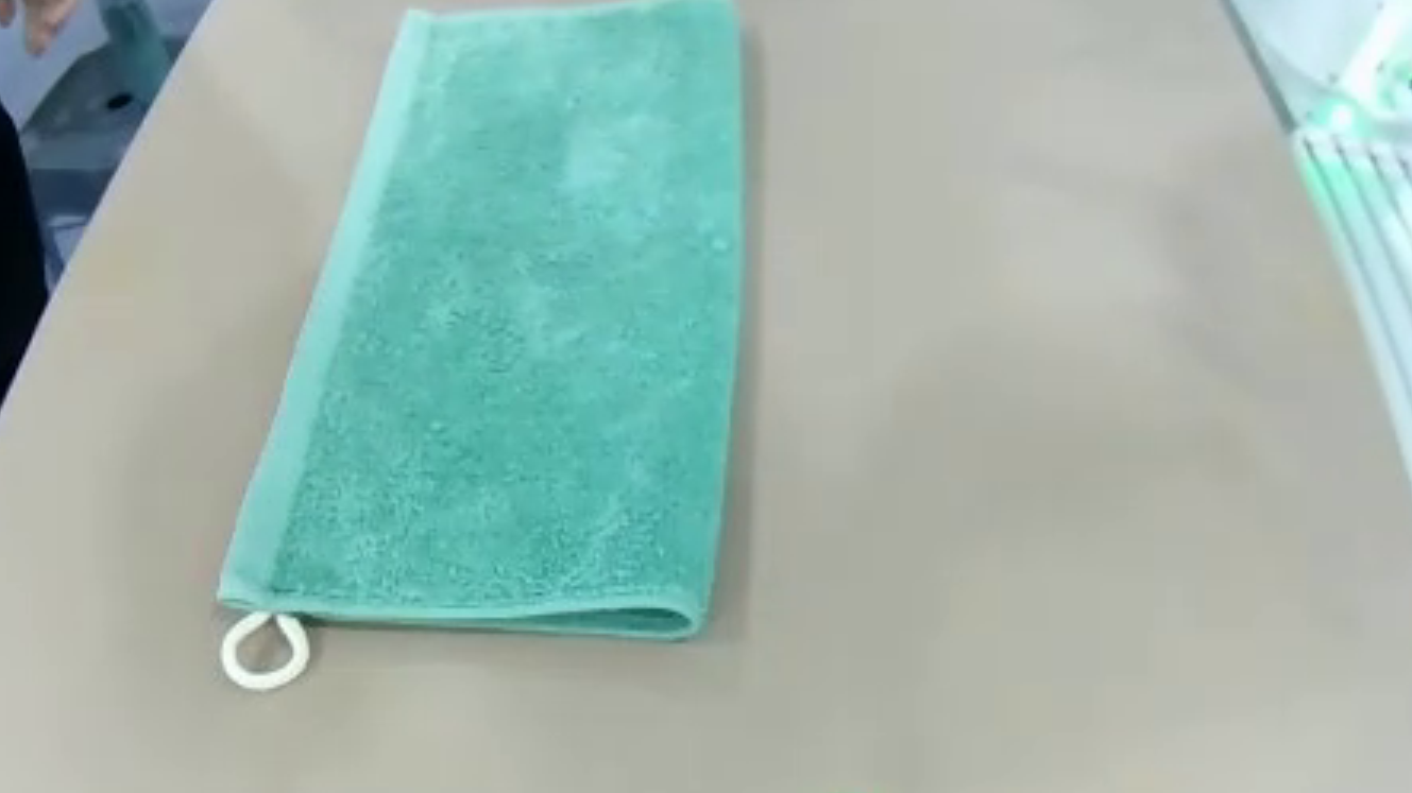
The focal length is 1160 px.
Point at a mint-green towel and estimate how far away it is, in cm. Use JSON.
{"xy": [498, 444], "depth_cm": 42.2}
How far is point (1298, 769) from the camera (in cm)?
33.8
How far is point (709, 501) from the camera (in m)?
0.41
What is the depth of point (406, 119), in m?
0.53
